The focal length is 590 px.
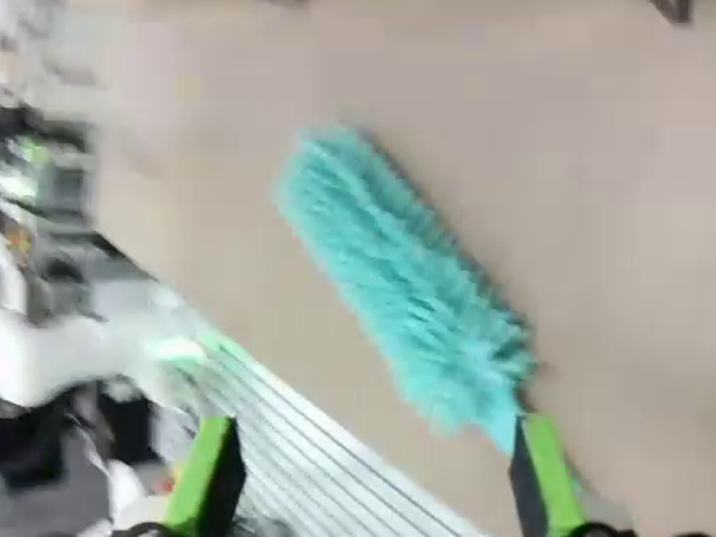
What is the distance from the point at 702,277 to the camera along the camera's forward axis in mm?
310

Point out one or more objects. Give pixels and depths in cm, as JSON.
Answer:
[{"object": "duster", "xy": [404, 282], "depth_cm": 45.9}]

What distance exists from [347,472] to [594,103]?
1.973ft

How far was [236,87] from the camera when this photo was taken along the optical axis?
26.72 inches

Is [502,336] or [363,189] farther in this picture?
[363,189]

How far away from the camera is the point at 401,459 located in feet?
1.657

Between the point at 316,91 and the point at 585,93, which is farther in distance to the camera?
the point at 316,91

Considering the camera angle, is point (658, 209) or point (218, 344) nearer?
point (658, 209)

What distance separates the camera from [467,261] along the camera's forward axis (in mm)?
444

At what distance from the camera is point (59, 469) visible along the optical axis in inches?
107.23

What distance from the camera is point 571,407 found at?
0.381 meters

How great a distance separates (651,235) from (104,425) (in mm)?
2473

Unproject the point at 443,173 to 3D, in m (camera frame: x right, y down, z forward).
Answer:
(0.067, -0.076, 0.458)

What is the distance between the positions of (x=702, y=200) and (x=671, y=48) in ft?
0.321

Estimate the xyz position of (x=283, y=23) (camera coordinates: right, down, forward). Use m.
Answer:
(-0.081, -0.269, 0.604)

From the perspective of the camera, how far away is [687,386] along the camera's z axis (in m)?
0.318

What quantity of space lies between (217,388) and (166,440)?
308 millimetres

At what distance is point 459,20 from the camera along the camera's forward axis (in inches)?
17.05
